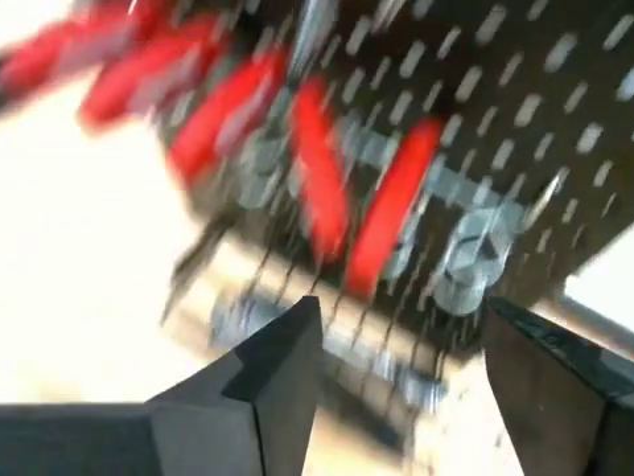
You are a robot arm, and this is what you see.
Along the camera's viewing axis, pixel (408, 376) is 14.3 in out.
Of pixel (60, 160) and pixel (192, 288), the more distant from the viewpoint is pixel (60, 160).
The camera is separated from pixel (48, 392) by 15.3 in.
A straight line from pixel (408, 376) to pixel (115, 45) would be 12.3 in long.
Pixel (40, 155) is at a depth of 20.9 in.
